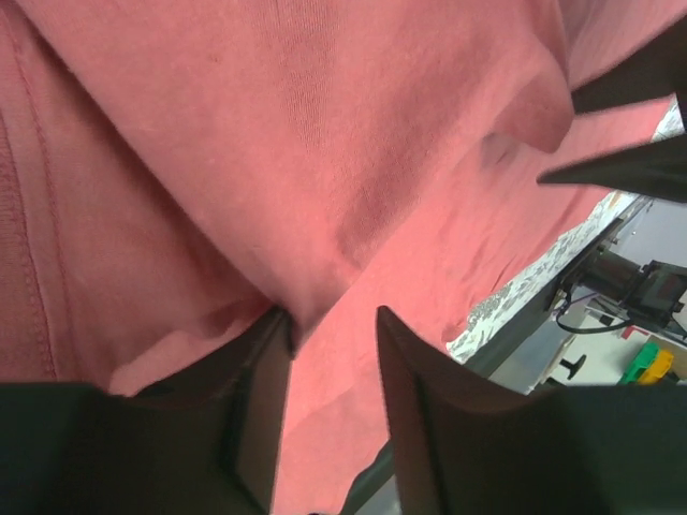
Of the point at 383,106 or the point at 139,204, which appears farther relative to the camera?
the point at 383,106

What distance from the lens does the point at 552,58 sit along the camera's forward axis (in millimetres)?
170

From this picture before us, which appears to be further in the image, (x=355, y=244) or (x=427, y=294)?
(x=427, y=294)

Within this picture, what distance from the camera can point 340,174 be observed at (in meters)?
0.14

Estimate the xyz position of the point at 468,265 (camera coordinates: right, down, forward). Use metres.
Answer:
(0.097, 0.003, 0.307)

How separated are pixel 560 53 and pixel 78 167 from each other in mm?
188

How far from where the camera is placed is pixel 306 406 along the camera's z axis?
237 mm

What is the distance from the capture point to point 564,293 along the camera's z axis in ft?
1.95

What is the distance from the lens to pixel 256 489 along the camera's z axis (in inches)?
3.53

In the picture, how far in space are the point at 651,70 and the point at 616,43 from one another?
135 mm

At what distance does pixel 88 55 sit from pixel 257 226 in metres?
0.06

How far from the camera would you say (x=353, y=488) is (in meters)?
0.40

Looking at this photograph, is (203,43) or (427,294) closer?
(203,43)

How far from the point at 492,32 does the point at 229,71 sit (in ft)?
0.34

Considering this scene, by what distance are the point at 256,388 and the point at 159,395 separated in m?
0.02

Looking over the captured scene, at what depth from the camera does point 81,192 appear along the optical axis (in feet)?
0.33

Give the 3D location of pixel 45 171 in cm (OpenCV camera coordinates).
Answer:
(-6.5, -2.0, 9.3)

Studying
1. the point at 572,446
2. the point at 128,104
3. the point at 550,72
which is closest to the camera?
the point at 572,446

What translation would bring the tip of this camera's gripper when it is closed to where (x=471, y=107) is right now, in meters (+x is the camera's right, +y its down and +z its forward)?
(0.050, -0.073, 0.000)

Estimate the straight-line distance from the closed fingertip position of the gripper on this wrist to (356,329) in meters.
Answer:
0.09

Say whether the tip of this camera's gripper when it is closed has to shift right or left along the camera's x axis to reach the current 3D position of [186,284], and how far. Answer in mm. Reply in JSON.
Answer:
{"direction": "left", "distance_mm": 47}

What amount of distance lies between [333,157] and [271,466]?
0.306 feet

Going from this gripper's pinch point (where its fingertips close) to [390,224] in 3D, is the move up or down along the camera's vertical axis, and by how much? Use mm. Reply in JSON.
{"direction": "up", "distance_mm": 31}

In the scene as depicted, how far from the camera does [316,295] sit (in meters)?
0.15

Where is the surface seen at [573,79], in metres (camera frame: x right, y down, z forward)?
(0.155, -0.118, 0.270)

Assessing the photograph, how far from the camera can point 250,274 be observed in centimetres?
13.5

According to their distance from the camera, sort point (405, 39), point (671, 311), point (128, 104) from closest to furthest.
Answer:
point (128, 104)
point (405, 39)
point (671, 311)
